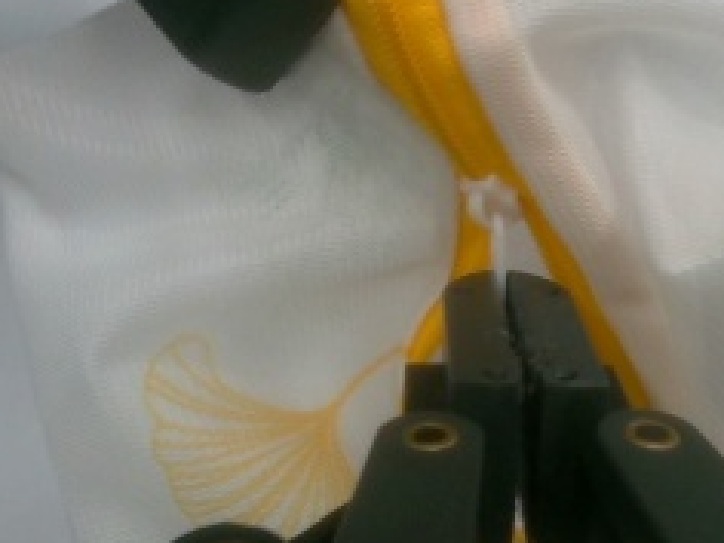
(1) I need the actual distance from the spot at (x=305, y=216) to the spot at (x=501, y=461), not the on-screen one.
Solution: 3.4 inches
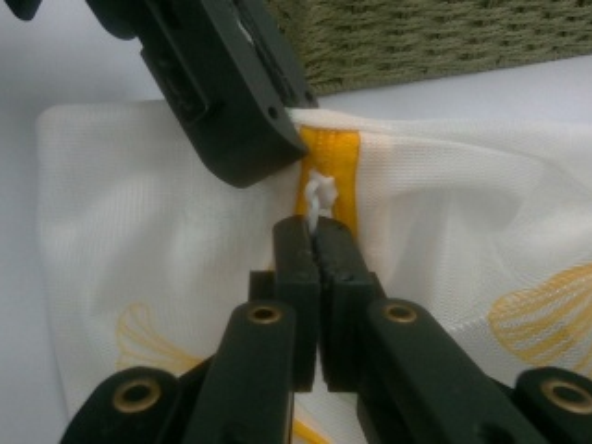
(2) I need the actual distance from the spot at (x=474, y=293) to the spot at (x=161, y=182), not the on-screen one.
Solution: 5.3 inches
